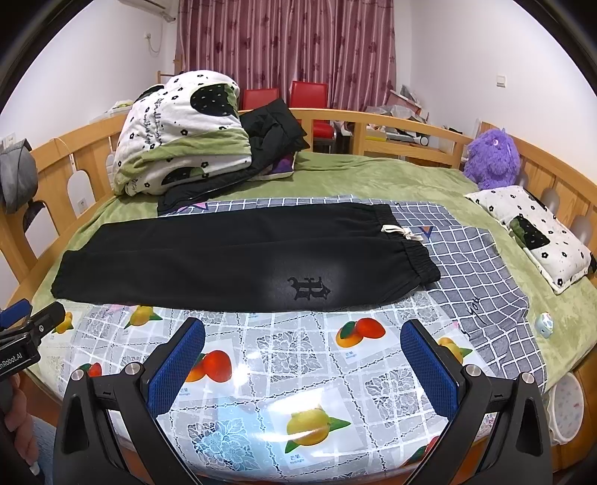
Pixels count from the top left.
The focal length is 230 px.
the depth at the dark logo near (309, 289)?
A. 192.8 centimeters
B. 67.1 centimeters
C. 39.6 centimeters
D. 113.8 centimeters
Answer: C
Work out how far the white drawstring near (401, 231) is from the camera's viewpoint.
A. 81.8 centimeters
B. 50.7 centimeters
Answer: B
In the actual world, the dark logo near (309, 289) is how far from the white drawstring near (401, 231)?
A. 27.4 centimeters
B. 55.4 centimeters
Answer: A
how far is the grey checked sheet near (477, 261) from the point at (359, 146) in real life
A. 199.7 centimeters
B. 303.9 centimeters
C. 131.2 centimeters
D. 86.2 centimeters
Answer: D
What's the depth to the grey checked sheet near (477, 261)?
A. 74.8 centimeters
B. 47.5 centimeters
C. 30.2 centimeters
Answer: B
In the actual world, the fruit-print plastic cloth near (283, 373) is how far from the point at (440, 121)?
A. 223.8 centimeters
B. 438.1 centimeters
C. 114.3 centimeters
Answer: A
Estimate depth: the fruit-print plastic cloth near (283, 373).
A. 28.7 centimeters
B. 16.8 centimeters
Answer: A
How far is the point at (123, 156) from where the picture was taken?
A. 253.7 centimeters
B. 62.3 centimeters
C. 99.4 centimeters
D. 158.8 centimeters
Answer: B
